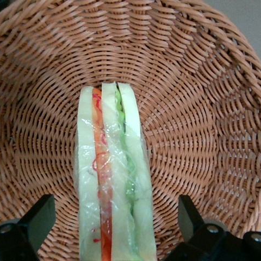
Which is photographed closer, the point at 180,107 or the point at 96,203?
the point at 96,203

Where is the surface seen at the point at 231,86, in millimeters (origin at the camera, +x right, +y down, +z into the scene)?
(91, -40, 189)

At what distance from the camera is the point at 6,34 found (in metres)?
0.170

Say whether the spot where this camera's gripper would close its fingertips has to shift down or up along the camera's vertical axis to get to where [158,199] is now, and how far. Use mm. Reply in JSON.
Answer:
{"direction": "down", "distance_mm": 20}

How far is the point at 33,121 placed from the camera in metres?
0.218

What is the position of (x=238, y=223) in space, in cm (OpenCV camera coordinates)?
(10.0, 8.5, 19.0)

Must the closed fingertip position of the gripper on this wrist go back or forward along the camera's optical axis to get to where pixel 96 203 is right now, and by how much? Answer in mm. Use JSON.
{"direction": "back", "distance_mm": 31}

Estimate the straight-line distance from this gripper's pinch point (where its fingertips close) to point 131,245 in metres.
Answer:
0.046

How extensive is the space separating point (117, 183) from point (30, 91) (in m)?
0.141

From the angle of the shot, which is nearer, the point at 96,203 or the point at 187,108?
the point at 96,203

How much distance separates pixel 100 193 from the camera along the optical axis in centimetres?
13.4

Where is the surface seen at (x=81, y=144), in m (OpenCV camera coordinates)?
(-0.036, 0.011, 0.156)

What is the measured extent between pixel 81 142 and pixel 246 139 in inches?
5.81

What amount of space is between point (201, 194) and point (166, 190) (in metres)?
0.040

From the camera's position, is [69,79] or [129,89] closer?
[129,89]

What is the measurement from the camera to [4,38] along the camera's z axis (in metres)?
0.171

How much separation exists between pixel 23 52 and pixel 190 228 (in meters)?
0.191

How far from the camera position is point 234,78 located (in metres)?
0.180

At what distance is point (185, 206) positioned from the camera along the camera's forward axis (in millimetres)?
129

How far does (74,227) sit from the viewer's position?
0.761 feet

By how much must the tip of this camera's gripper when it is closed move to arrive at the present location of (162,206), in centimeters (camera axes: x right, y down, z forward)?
(4.4, 2.8, 6.4)

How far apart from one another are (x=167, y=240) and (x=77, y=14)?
0.239 metres

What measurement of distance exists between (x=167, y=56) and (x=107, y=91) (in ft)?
0.240

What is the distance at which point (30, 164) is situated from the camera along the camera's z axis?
0.727 feet

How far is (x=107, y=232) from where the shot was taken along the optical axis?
123mm

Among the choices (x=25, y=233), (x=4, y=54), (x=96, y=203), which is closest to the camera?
(x=25, y=233)

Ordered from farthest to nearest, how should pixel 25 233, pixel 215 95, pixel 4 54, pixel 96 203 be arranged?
1. pixel 215 95
2. pixel 4 54
3. pixel 96 203
4. pixel 25 233
